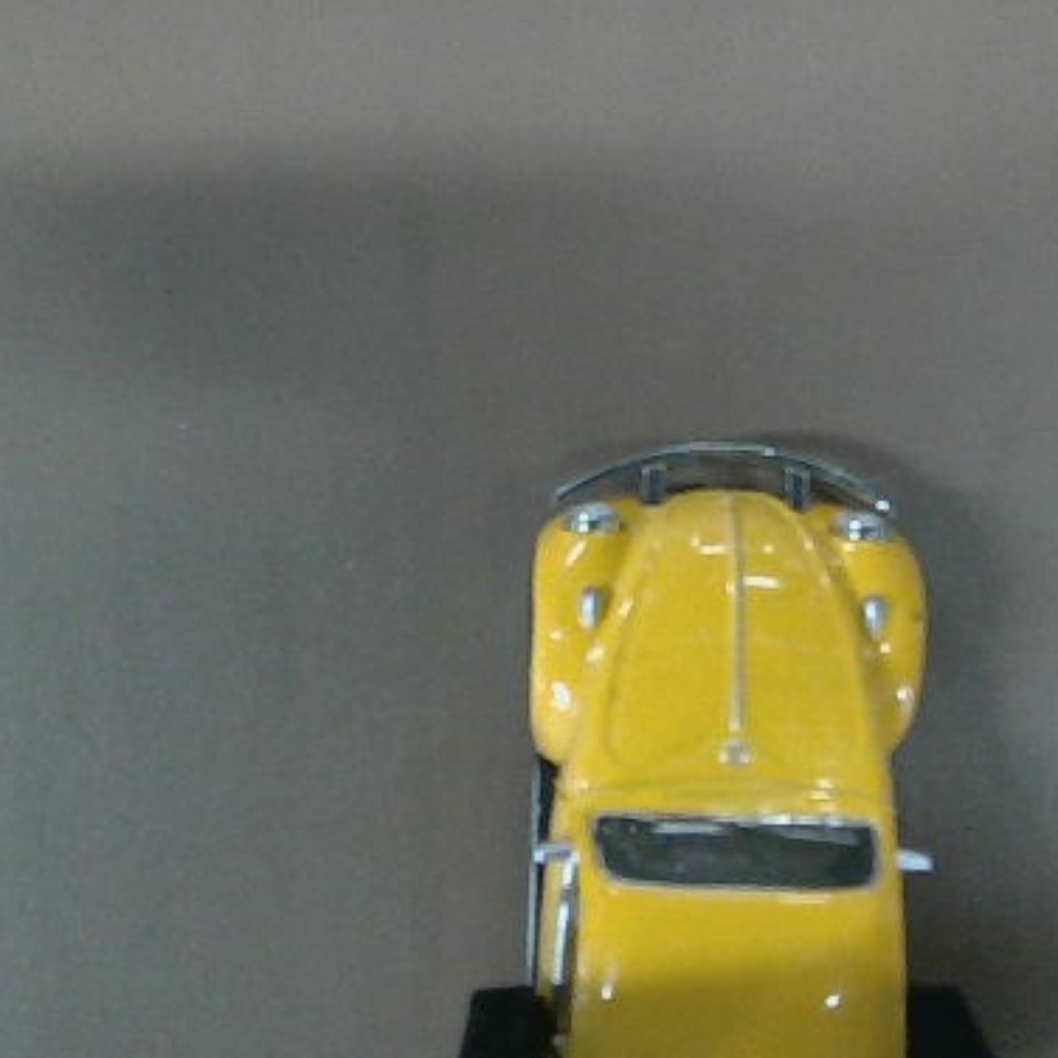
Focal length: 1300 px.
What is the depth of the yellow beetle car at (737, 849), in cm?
14.1
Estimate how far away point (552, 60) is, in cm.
18.3
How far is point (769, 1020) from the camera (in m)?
0.13
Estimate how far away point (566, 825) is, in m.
0.14
